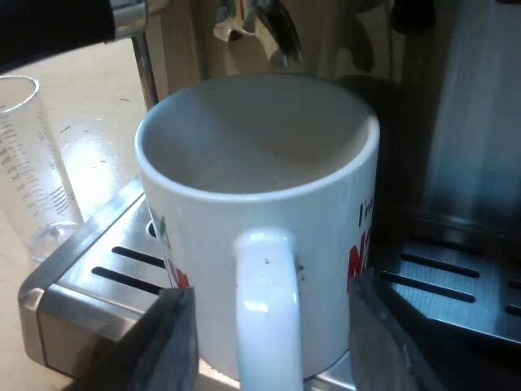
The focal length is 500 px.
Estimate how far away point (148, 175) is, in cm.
15.2
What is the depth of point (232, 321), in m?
0.173
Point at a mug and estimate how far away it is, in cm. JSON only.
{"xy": [317, 228], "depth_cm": 15.0}
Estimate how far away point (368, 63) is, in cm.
22.7
